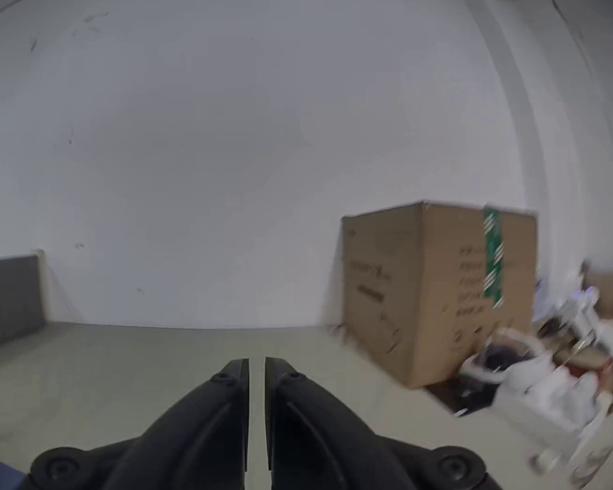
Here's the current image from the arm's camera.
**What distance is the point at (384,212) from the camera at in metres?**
0.83 m

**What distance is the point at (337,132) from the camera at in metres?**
1.21 m

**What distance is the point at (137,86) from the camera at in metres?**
0.99 m

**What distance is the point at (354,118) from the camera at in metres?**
1.23 m

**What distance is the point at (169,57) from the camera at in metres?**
1.02 m

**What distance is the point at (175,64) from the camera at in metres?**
1.03 m

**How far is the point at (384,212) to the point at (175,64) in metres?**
1.21 m

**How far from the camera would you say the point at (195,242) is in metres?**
1.08 m

